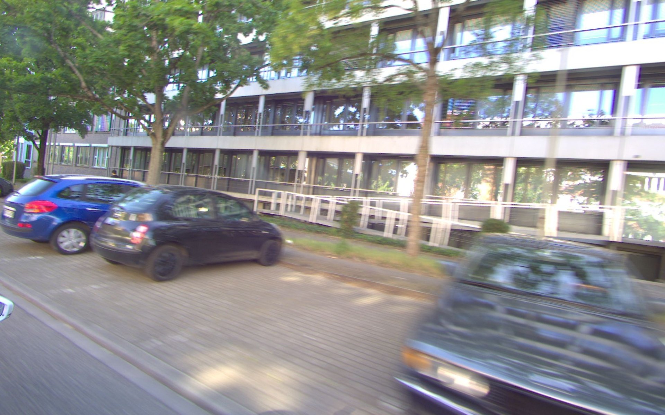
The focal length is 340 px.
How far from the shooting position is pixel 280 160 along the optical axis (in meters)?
23.4

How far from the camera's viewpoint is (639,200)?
14064 millimetres

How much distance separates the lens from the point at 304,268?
7600 millimetres

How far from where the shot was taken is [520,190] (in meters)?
15.9

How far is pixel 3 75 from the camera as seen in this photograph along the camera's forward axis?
13.9 metres

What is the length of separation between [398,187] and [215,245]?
1410 cm

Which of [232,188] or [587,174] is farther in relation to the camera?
[232,188]

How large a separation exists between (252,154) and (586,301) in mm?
23731

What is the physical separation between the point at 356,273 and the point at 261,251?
82.7 inches

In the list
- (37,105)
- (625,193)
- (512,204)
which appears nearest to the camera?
(512,204)

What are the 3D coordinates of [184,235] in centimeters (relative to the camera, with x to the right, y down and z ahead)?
(-249, 30, 569)

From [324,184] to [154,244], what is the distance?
1648 centimetres

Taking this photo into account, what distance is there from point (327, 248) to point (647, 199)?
13606mm

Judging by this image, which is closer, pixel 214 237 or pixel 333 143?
pixel 214 237

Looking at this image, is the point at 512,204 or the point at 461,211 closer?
the point at 512,204

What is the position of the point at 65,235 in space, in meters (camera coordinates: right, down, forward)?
(-5.09, 0.34, 6.47)

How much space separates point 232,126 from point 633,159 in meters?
21.9

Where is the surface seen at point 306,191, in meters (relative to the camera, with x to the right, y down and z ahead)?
(-1.74, -1.58, 21.92)

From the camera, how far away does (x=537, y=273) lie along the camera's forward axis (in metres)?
4.65

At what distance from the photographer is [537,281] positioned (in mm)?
4608

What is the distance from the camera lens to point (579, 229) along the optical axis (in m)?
14.7

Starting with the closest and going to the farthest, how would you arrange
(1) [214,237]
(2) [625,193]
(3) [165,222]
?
1. (3) [165,222]
2. (1) [214,237]
3. (2) [625,193]

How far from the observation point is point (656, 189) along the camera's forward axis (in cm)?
1381
